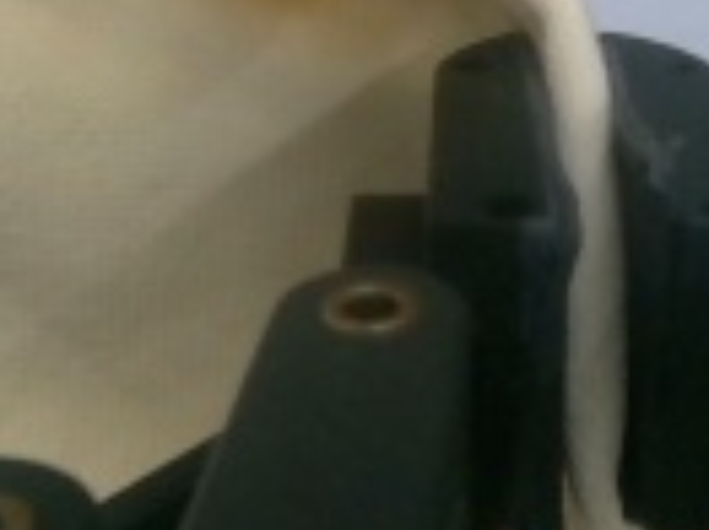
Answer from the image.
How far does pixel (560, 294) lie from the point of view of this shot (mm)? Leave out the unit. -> 90
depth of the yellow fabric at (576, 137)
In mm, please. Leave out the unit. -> 103
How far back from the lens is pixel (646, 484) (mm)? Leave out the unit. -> 90
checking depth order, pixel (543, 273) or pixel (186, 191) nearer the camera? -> pixel (543, 273)
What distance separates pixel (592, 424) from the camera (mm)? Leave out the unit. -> 94
